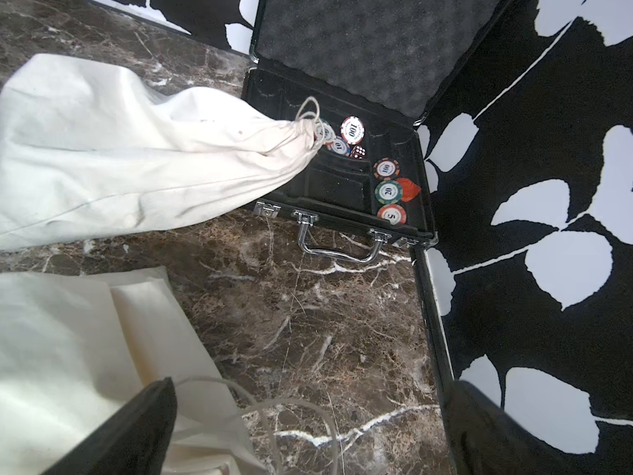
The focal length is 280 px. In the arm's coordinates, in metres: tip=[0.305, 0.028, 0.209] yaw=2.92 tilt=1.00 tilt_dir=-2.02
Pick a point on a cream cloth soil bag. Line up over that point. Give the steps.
Cream cloth soil bag: at (103, 158)
Going straight down, the gripper lands at: (236, 394)
Offset right in the picture ≈ -0.127 m
Offset up in the picture ≈ 0.142 m
Picture right, in the arm's axes = (cos(yaw), sin(yaw)) = (cos(2.92), sin(2.92)) = (-0.976, 0.220)
Picture up, in the arm's axes = (-sin(yaw), cos(yaw)) = (-0.220, -0.976)
Move = offset right * picture right + offset up * picture up = -0.127 * (-0.976, 0.220) + 0.142 * (-0.220, -0.976) = (0.093, -0.167) m
New position = tip + move = (0.305, 0.028) + (0.093, -0.167) = (0.398, -0.139) m
Distance to move = sqrt(0.093^2 + (-0.167)^2) = 0.191 m
Lined up before the move (within 0.02 m)? 0.191 >= 0.02, so no
